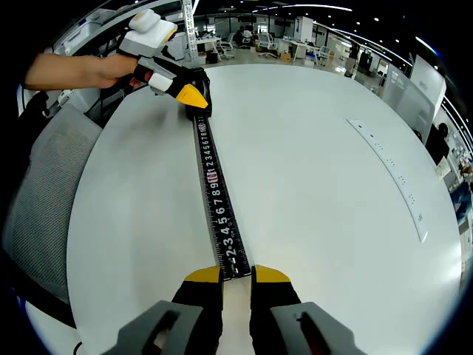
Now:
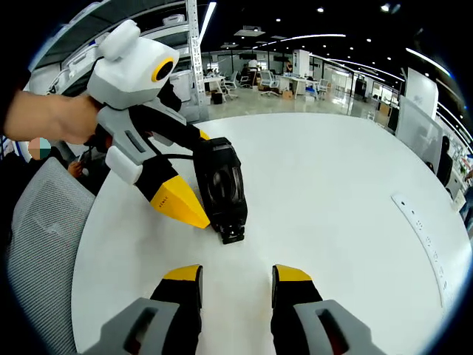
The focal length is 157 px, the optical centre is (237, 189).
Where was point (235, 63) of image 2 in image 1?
[233, 26]
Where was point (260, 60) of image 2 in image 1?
[260, 23]
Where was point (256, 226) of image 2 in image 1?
[223, 118]
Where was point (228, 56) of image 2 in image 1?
[226, 18]
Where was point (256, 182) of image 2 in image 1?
[229, 99]
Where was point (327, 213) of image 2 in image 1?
[279, 114]
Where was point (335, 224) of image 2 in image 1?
[284, 120]
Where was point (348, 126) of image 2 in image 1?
[327, 78]
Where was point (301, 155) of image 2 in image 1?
[269, 87]
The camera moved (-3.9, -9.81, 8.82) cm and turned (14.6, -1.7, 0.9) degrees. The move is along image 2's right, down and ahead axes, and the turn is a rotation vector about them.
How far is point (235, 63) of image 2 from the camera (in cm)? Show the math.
Match in image 1: (233, 26)
Lens distortion: too large to triangulate
Depth ≈ 433.1 cm
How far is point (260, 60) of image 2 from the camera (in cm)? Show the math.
Match in image 1: (260, 23)
Lens distortion: too large to triangulate
Depth ≈ 418.4 cm
